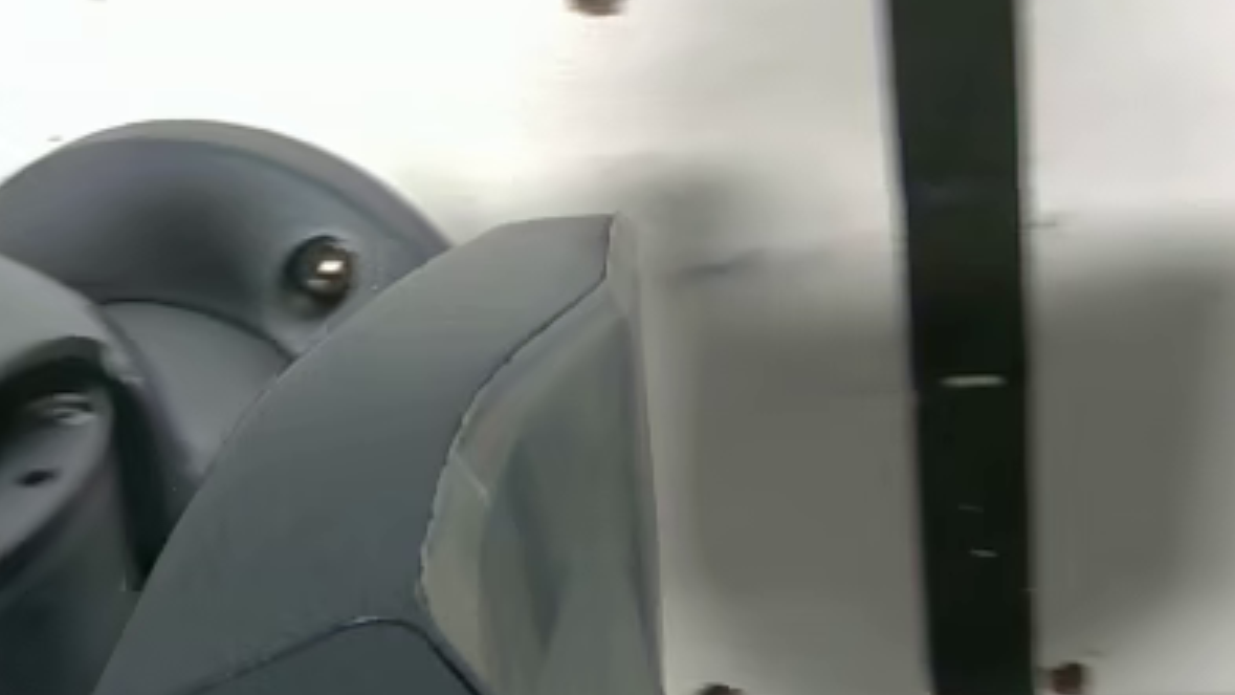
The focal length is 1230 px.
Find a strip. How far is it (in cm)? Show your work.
Location: (963, 281)
Endpoints: (907, 277), (1027, 276)
Span in the image = √((1027 − 907)² + (277 − 276)²) = 120 px
True span ≈ 1.9 cm
Depth = focal length × true span ÷ span in the image = 1230 × 1.9 ÷ 120 = 19.5 cm
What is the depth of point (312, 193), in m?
0.186
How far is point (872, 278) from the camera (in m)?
0.195
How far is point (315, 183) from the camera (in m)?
0.187
